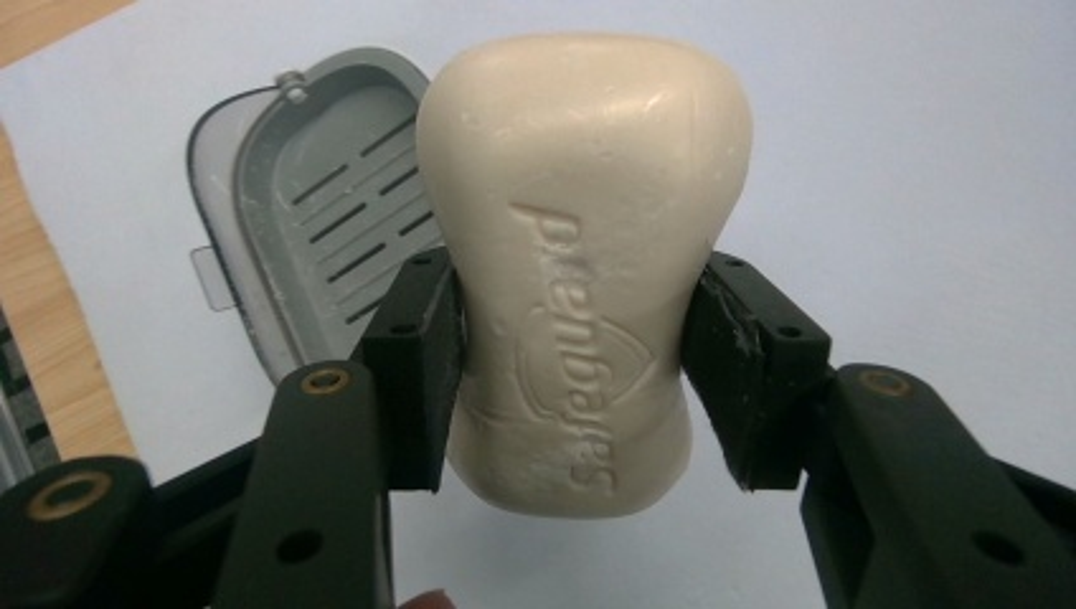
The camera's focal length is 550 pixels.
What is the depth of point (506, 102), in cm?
8.1
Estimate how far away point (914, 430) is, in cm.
6.4
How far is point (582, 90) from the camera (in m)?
0.08
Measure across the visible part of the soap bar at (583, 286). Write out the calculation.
Physical size ≈ 8.4 cm
Opposite edges: (583, 36), (583, 516)
Size in the image = 516 − 36 = 480 px
